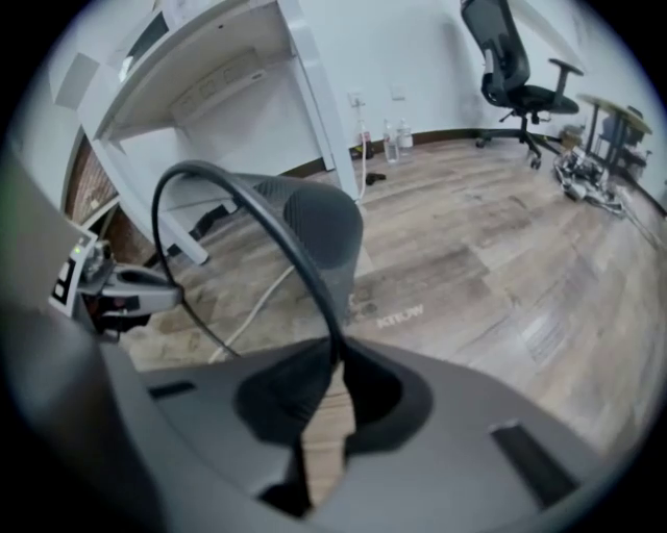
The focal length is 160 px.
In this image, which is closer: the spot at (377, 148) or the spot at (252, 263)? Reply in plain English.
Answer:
The spot at (252, 263) sits closer.
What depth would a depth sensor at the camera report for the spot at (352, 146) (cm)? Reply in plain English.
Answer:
Around 85.6 centimeters.
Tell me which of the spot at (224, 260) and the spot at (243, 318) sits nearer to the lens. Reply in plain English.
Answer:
The spot at (243, 318) is in front.
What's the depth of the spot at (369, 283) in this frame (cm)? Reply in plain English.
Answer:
Roughly 31.4 centimeters.
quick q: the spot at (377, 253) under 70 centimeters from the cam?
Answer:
yes
